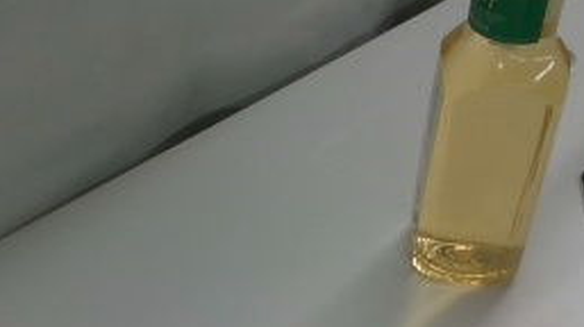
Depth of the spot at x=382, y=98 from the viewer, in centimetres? 60.4
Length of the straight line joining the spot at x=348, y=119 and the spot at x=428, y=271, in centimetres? 11.7
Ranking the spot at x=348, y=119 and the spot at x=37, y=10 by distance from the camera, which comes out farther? spot at x=348, y=119
